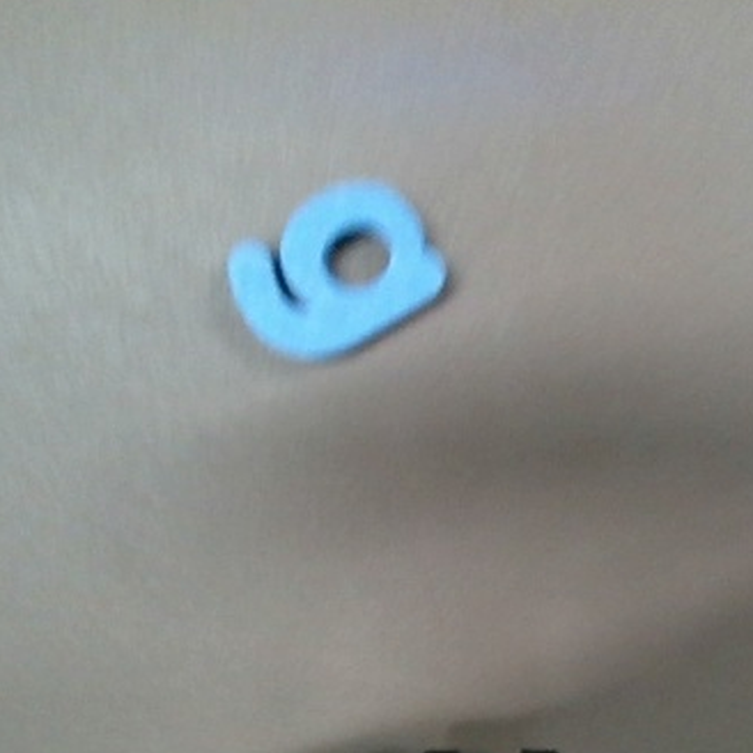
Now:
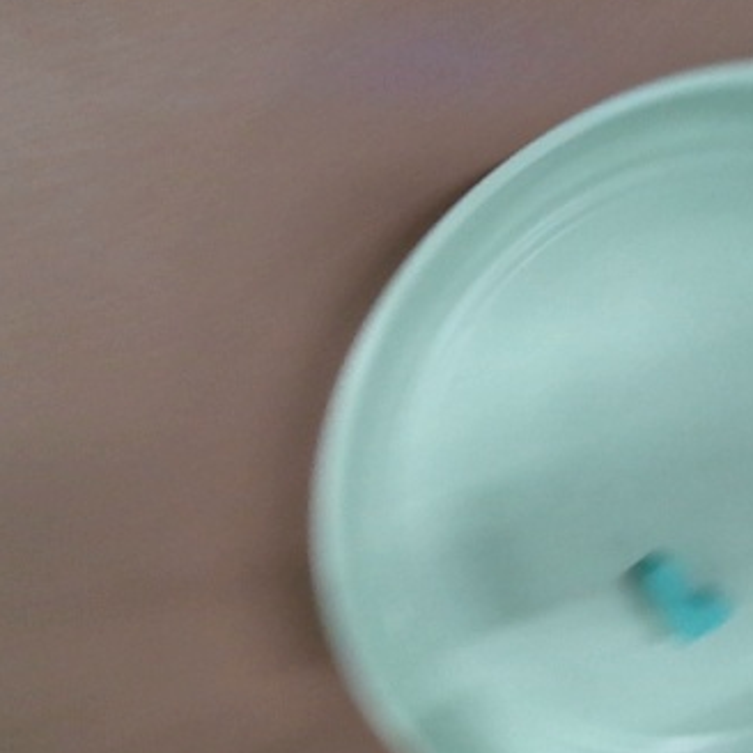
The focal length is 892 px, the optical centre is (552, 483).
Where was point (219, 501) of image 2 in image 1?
out of view
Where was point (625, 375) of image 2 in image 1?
out of view
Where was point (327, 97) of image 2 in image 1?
out of view
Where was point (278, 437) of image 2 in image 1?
out of view
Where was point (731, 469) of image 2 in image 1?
out of view
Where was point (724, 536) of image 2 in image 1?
out of view
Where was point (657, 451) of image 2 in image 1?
out of view
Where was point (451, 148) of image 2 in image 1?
out of view
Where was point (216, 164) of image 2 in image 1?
out of view
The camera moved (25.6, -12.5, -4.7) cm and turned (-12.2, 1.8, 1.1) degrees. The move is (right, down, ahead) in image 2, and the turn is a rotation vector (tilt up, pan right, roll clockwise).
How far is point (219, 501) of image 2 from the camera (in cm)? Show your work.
Same point in image 1: out of view, so can't triangulate
Depth ≈ 21.4 cm
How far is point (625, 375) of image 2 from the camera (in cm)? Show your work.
Same point in image 1: out of view, so can't triangulate
Depth ≈ 21.7 cm
